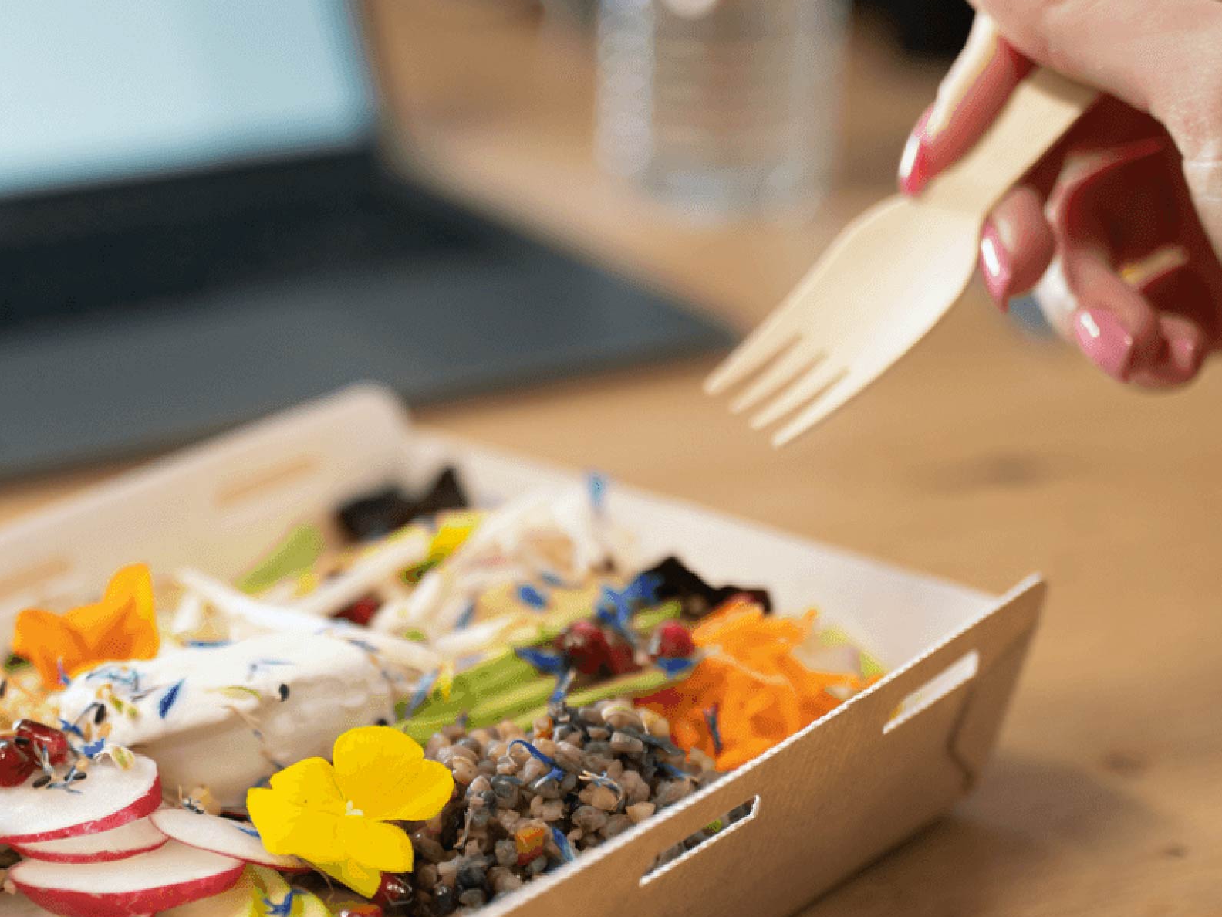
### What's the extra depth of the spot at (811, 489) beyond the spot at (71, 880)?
20.9 cm

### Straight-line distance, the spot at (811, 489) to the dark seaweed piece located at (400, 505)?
11.6 cm

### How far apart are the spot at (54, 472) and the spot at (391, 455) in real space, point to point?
9.3 cm

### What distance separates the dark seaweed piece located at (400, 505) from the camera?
55.5 cm

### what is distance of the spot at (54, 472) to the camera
61.9 cm

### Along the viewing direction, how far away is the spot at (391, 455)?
56.9 cm

